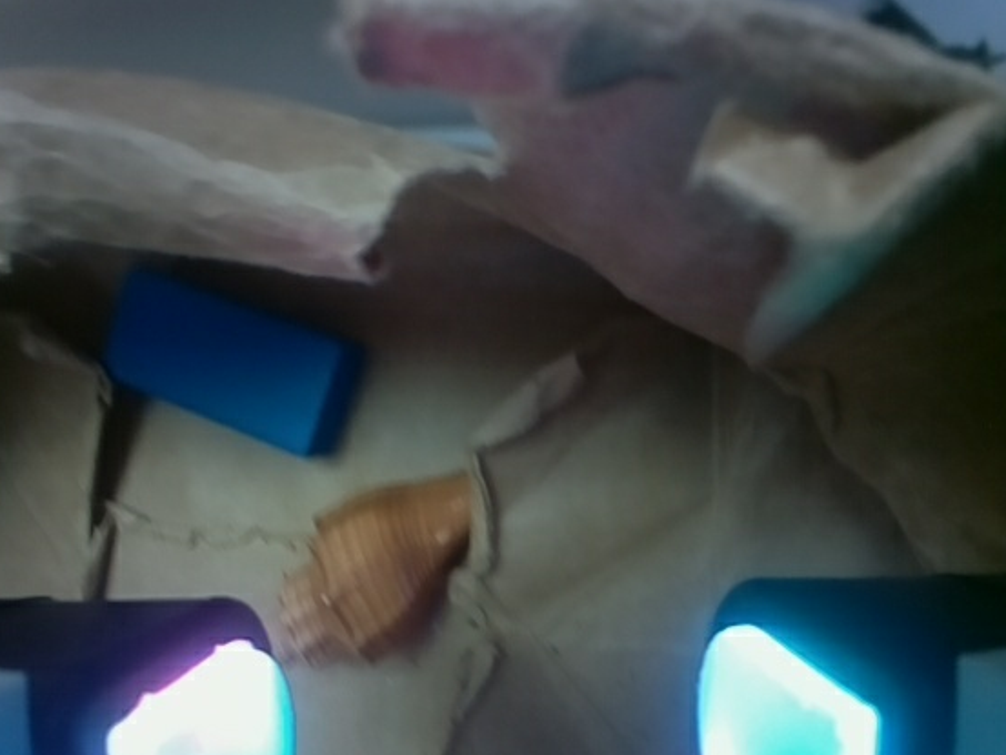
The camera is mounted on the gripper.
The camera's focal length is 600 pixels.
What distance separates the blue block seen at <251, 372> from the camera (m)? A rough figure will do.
0.14 meters

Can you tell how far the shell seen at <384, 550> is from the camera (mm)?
128 millimeters

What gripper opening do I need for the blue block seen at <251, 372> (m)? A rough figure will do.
0.03 meters

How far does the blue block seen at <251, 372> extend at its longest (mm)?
64 millimeters

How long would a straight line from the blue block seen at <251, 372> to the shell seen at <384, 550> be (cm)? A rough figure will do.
6 centimeters

